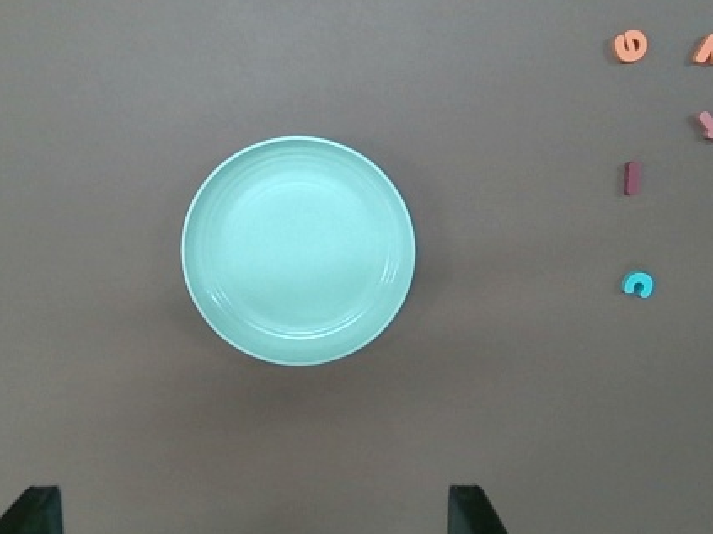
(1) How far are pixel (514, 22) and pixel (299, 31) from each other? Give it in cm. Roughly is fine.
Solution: Somewhere around 18 centimeters.
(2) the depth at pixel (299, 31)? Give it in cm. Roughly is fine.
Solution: It's about 54 centimeters away.
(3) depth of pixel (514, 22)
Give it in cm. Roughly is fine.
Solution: Maybe 55 centimeters.
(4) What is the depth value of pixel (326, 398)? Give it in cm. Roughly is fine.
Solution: It's roughly 60 centimeters from the lens.
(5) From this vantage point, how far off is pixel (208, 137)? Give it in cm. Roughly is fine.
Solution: About 55 centimeters from the camera.
